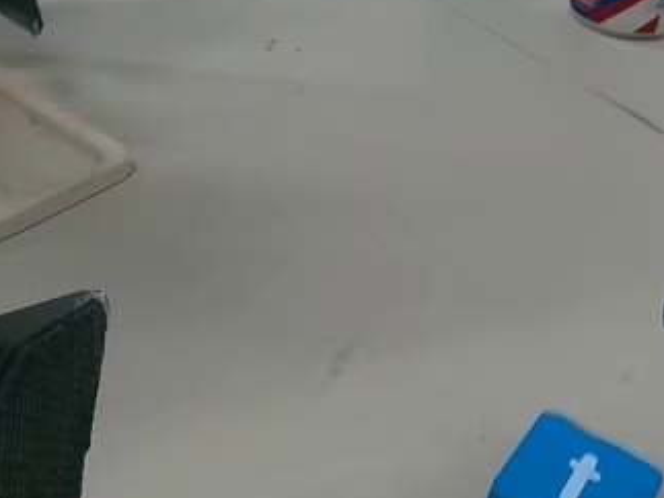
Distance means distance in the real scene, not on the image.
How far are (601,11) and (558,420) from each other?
0.859 feet

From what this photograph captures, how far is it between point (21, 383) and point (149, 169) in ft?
0.655

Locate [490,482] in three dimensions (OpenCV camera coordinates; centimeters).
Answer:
(3.5, 5.2, 18.1)

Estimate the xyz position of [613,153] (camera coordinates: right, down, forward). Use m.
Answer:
(0.103, -0.035, 0.298)

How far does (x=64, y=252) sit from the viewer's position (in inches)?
9.16

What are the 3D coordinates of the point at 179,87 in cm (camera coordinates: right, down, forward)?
(-5.9, -6.2, 30.9)

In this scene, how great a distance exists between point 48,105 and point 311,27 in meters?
0.128

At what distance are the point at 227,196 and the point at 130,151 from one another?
0.043 m

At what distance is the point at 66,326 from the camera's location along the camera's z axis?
8.5 cm

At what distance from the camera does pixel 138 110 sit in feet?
0.968

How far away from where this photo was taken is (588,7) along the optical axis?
1.285 feet

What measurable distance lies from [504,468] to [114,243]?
0.126 meters

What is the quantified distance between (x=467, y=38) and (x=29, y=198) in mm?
211

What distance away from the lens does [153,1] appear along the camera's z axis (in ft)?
1.219

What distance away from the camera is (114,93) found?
0.996ft

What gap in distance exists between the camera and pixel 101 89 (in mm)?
305

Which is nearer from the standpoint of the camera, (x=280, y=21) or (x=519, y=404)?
(x=519, y=404)

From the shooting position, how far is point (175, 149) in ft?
0.908

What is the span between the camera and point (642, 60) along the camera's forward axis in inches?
14.11
